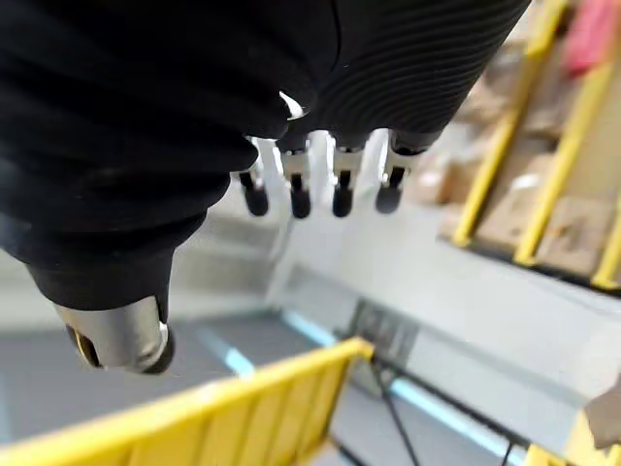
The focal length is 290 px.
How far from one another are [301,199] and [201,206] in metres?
0.101

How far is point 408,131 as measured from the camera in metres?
0.088

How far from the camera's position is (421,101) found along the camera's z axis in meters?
0.075

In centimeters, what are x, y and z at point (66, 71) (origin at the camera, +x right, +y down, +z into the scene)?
(-3.2, -2.3, 3.9)

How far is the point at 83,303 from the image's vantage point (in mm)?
68

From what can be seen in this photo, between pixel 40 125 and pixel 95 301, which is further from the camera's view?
pixel 95 301

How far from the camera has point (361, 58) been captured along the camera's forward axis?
0.065 metres

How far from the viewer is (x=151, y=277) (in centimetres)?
7.4

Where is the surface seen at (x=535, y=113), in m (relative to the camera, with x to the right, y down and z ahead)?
(1.031, -0.590, 1.323)

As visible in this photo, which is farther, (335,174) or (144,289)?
(335,174)

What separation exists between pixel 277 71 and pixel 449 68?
0.126 feet

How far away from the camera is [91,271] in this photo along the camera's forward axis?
6.2cm

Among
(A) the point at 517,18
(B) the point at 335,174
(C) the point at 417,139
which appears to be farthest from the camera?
(B) the point at 335,174

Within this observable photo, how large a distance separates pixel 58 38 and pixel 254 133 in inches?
1.61

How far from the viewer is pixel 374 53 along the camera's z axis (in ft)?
0.206

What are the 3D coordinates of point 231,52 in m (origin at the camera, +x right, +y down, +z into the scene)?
(-0.012, -0.033, 0.050)

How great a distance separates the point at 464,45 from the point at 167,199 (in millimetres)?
68

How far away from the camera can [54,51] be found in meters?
0.037

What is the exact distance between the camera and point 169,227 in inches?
2.72

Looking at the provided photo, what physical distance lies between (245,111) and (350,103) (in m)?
0.034

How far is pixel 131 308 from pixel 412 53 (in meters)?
0.087

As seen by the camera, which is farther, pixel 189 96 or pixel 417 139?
pixel 417 139

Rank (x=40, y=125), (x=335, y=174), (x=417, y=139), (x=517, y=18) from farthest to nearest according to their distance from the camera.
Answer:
(x=335, y=174) > (x=417, y=139) > (x=517, y=18) > (x=40, y=125)
